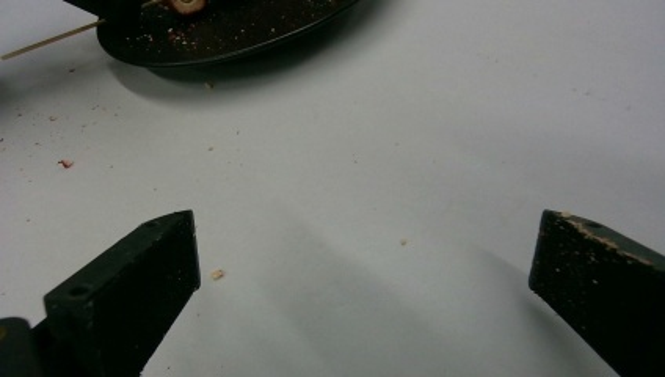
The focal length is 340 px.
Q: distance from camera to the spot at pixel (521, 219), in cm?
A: 11.6 centimetres.
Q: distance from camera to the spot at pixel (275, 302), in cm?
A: 11.6 centimetres.
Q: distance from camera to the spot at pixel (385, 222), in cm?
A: 12.6 centimetres.
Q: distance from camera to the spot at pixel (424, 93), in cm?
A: 16.1 centimetres.
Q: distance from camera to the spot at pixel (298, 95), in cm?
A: 17.9 centimetres.
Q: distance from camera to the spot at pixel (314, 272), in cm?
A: 12.0 centimetres.
